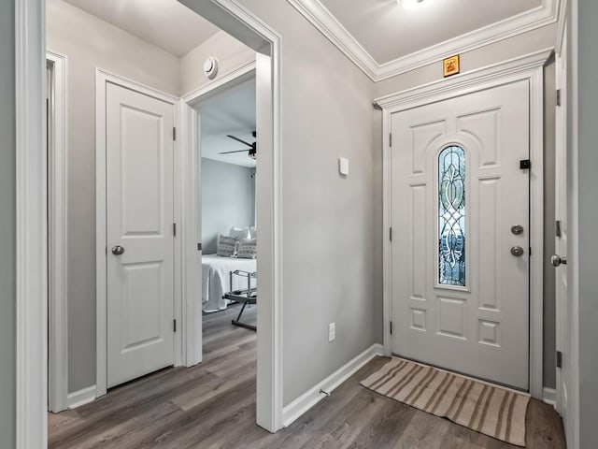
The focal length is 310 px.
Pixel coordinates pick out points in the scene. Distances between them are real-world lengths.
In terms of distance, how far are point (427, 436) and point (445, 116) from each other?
2.10m

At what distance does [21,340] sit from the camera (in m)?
0.87

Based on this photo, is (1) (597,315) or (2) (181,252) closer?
(1) (597,315)

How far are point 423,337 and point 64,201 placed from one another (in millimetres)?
2701

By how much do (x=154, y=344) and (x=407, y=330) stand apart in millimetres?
2006

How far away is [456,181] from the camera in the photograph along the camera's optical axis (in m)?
2.28

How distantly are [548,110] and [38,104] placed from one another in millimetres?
2580

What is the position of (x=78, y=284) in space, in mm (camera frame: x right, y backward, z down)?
(-1403, -1943, 383)

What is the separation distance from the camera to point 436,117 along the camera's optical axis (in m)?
2.35

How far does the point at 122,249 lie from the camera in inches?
85.2

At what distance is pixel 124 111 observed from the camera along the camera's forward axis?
7.18ft

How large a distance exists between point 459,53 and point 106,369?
11.0ft

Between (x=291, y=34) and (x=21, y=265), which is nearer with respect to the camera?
(x=21, y=265)

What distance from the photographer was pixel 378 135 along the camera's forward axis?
8.74 feet

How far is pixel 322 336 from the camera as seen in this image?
2.04 metres

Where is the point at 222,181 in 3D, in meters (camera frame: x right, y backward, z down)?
(-1.65, -6.65, -0.94)

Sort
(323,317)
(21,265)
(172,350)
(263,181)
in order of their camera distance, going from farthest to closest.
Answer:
(172,350) > (323,317) > (263,181) > (21,265)

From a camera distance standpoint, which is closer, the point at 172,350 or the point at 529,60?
the point at 529,60

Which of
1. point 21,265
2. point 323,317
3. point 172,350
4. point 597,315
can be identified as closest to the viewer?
point 21,265

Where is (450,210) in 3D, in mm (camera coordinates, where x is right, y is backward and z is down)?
(1145, -2309, -109)

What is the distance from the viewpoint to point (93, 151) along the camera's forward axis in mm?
2027

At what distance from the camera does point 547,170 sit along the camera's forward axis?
1930mm

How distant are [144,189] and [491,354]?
2760mm
